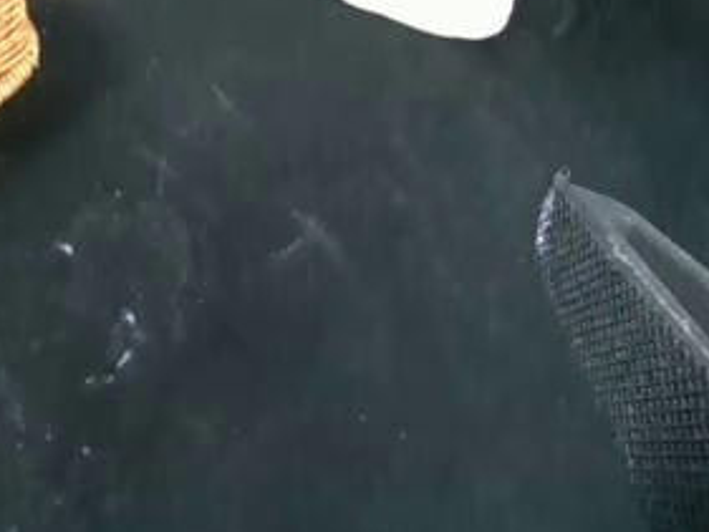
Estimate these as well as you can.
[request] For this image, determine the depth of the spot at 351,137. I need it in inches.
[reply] approximately 13.8 in
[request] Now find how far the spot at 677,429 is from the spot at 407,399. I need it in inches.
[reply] approximately 8.4 in
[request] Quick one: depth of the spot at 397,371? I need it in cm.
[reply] approximately 31.4 cm
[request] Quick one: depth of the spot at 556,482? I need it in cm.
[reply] approximately 31.4 cm
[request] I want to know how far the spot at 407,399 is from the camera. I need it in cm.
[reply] approximately 31.1 cm
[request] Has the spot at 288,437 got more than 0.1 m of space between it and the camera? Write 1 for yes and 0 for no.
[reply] 1
